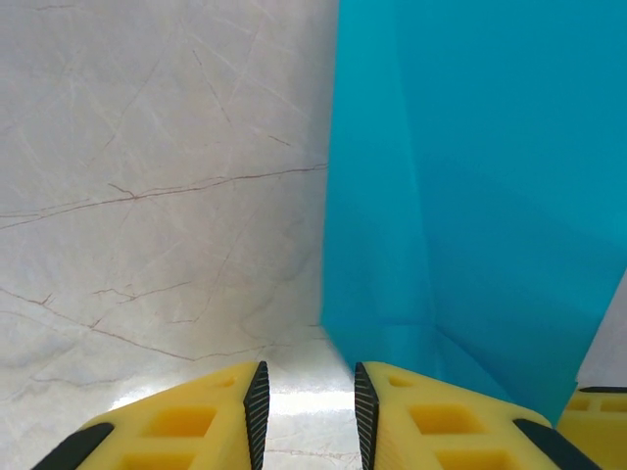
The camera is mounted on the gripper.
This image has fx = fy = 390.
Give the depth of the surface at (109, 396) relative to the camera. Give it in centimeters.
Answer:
approx. 11.3 centimeters
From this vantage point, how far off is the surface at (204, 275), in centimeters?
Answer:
approx. 11.4 centimeters
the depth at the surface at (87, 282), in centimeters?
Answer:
approx. 10.9 centimeters
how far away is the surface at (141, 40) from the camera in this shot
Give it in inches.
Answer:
approx. 4.2 inches
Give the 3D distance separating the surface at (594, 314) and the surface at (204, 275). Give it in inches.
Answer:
approx. 4.8 inches
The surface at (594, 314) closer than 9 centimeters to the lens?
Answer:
no
